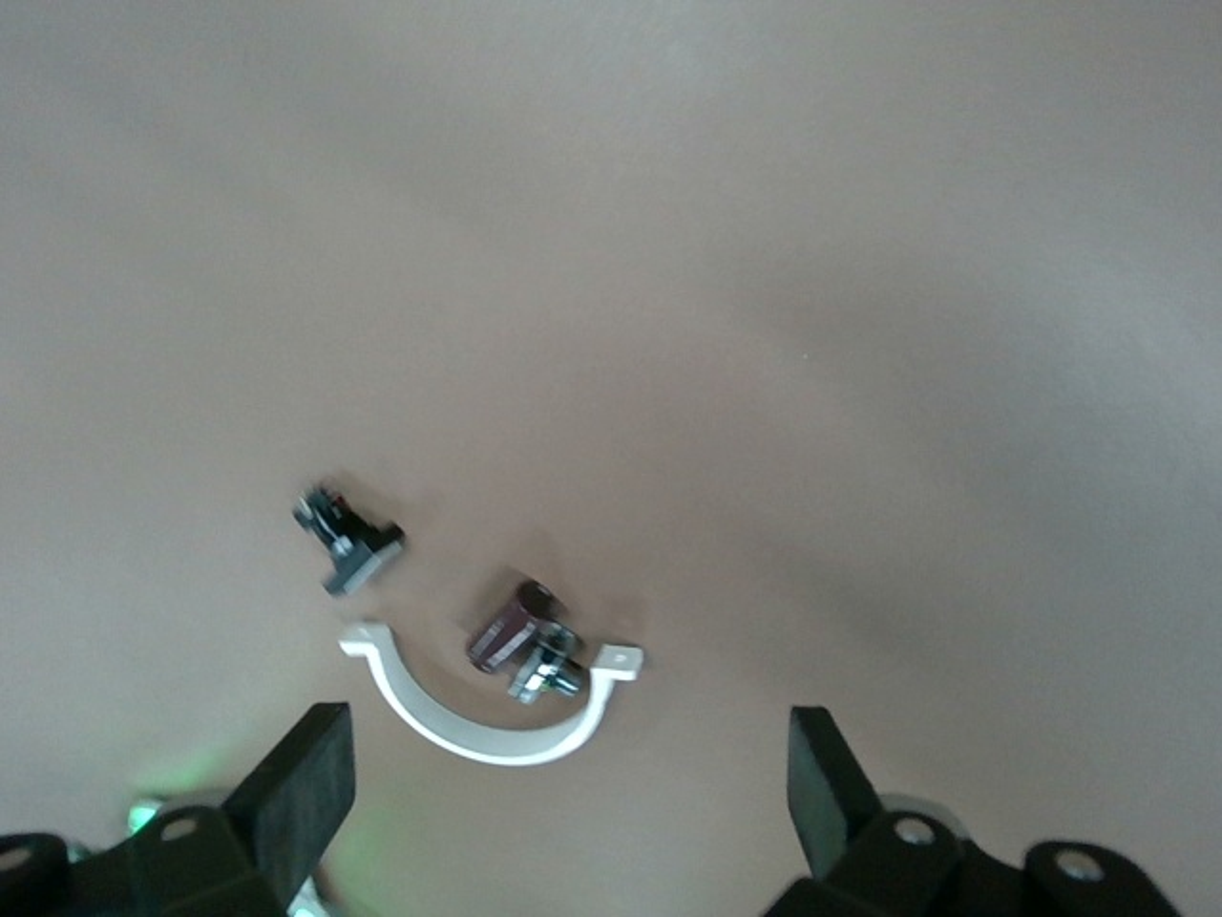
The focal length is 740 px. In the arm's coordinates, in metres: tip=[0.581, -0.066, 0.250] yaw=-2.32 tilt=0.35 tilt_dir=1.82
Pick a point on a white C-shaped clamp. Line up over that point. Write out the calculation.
White C-shaped clamp: at (464, 736)
Going straight down, the gripper lands at: (686, 408)
Offset right in the image ≈ -0.151 m
Offset up in the image ≈ -0.241 m
Image right, in the arm's axes = (cos(yaw), sin(yaw)) = (cos(-2.32), sin(-2.32)) = (-0.681, -0.732)
Image up, in the arm's axes = (-sin(yaw), cos(yaw)) = (0.732, -0.681)
Move = offset right * image right + offset up * image up = -0.151 * (-0.681, -0.732) + (-0.241) * (0.732, -0.681) = (-0.074, 0.275) m
New position = tip + move = (0.581, -0.066) + (-0.074, 0.275) = (0.507, 0.209) m
Distance to move = sqrt((-0.074)^2 + 0.275^2) = 0.285 m
Lined up to begin with (within 0.02 m)? 0.285 >= 0.02, so no
